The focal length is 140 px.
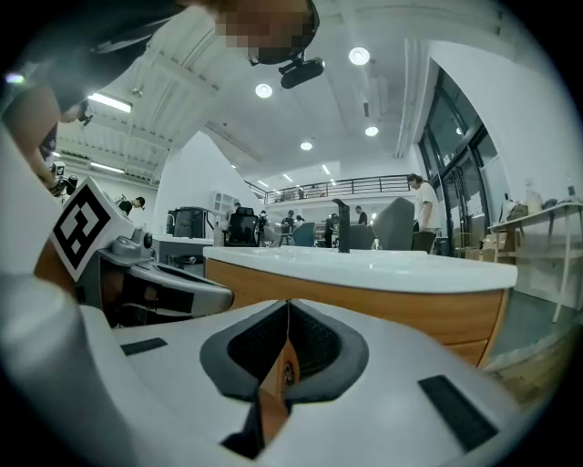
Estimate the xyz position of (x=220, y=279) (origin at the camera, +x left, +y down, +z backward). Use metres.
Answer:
(0.164, 0.115, -0.290)

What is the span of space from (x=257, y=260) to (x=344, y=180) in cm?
627.6

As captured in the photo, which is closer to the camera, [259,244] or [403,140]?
[259,244]

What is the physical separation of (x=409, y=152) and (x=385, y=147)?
3.287ft

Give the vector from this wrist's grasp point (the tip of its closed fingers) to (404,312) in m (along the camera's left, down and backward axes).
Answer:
(-0.145, 0.046, -0.017)

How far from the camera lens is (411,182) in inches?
64.16

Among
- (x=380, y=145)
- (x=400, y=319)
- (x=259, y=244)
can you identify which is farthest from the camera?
(x=380, y=145)

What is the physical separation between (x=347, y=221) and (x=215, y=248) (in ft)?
1.459

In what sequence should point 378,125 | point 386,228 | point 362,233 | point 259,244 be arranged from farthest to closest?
point 378,125 → point 259,244 → point 362,233 → point 386,228

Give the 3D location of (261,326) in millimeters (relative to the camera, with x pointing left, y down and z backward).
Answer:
(18, 58, -72)

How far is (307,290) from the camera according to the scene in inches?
7.42

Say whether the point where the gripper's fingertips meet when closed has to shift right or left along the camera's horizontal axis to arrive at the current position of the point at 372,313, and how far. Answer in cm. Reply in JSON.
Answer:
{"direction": "right", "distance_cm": 10.9}

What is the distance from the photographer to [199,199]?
2.952m

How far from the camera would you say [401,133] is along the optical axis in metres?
3.496

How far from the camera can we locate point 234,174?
4.309 meters

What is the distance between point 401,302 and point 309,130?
5.668m

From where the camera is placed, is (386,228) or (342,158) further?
(342,158)

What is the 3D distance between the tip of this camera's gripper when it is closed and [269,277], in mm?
123

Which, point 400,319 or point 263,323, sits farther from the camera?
point 400,319

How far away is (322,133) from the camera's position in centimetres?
447.0

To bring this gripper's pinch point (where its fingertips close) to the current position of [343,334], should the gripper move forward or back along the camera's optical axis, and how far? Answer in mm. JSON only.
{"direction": "back", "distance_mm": 49}

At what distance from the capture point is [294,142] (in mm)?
4936

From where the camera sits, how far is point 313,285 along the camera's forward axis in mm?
184

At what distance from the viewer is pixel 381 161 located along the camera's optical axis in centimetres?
490.3

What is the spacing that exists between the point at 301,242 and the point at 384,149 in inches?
232.69

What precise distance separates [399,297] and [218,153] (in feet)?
15.762

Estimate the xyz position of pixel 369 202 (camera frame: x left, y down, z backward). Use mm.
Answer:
(-3259, -1154, -5189)
